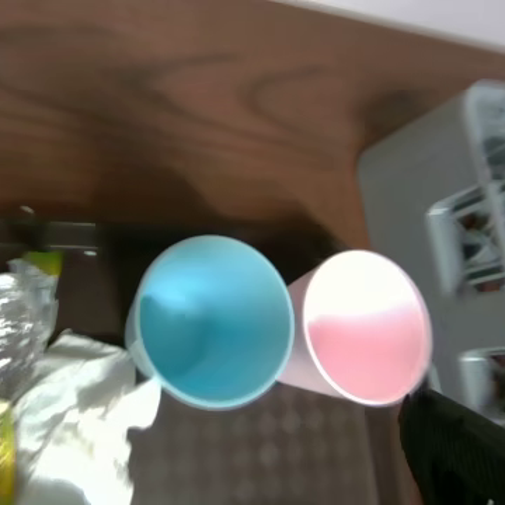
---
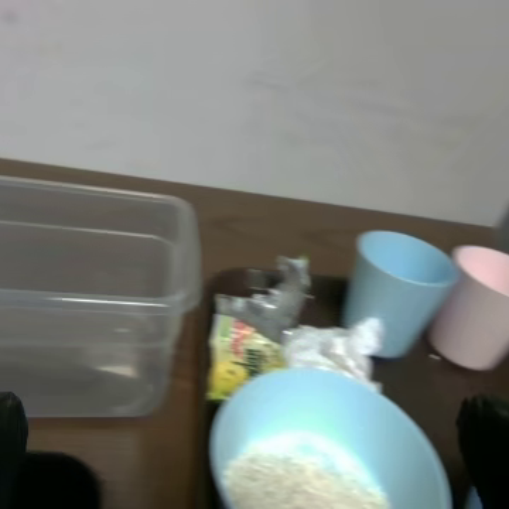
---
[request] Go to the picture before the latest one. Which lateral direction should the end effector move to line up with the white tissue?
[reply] Left
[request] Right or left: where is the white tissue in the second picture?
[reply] Right
